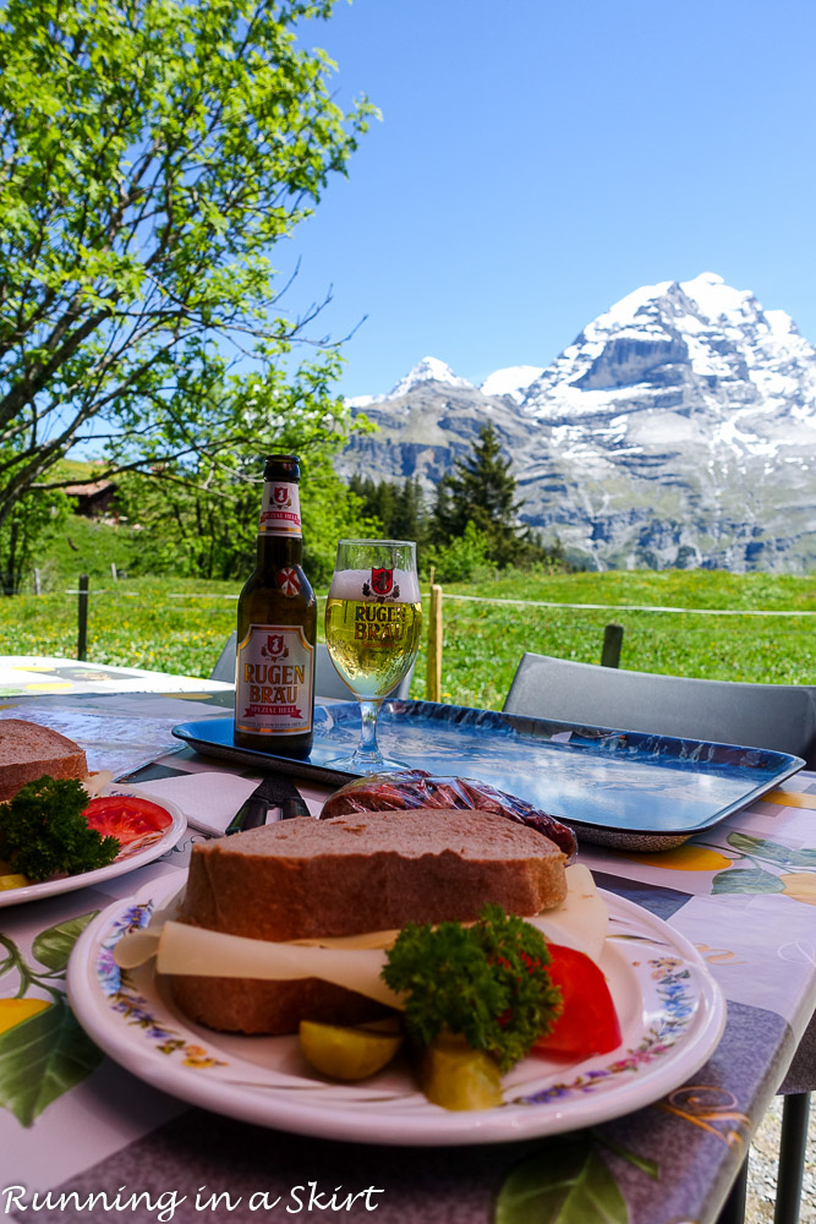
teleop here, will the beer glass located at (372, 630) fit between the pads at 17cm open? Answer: Yes
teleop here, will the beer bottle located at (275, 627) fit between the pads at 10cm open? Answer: Yes
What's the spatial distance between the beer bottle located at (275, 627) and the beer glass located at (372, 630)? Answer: roughly 8.7cm
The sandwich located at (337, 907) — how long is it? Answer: My estimate is 17.0cm.
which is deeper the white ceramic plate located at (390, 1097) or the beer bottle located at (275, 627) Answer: the beer bottle
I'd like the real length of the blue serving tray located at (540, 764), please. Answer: Maybe 48.3cm.
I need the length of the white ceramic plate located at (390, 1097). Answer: Around 20.9cm, longest side.
